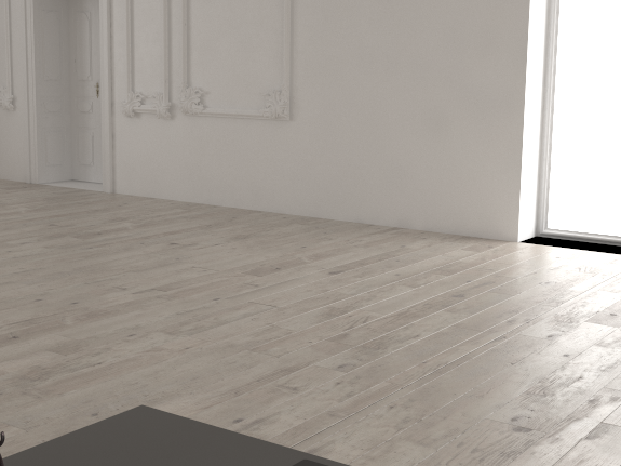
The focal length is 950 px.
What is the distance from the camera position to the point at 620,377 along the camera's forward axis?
16.0 feet

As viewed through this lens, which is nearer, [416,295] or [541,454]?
[541,454]

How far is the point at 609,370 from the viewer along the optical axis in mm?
4986

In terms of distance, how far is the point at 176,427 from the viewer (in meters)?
1.71

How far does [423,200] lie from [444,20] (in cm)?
171

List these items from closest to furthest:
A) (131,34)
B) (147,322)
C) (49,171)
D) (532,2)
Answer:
1. (147,322)
2. (532,2)
3. (131,34)
4. (49,171)

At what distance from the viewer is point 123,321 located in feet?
19.0

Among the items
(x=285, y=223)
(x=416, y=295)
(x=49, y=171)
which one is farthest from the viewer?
(x=49, y=171)

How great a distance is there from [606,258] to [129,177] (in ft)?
19.3

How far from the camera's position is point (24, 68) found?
12226 mm

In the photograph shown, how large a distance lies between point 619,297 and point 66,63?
848 centimetres

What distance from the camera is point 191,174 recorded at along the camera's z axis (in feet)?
35.7

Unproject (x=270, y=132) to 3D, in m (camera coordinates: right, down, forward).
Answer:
(-0.43, -1.07, 10.16)

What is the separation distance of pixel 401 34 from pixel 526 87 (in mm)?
1366

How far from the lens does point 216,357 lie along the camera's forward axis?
5.10m

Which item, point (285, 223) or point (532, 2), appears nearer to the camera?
point (532, 2)

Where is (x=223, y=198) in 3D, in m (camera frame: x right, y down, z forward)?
(-0.98, -0.39, 10.66)

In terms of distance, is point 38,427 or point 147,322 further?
point 147,322

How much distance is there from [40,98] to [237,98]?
3330mm

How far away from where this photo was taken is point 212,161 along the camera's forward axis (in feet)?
35.1

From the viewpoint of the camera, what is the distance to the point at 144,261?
7597mm

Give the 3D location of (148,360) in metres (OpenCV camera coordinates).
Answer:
(-0.85, 0.67, 5.03)

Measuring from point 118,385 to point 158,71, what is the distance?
6.90 meters
